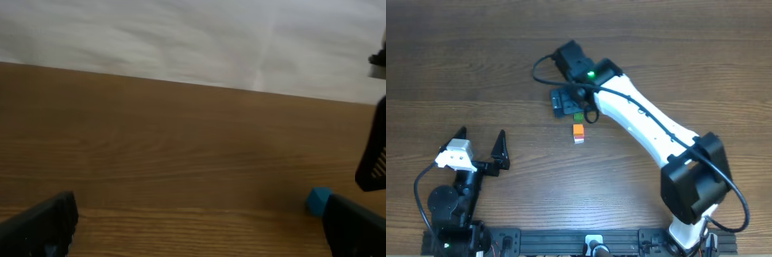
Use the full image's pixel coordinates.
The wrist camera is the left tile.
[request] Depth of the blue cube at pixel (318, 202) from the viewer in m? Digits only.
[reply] 0.340
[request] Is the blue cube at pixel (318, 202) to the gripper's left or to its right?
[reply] right
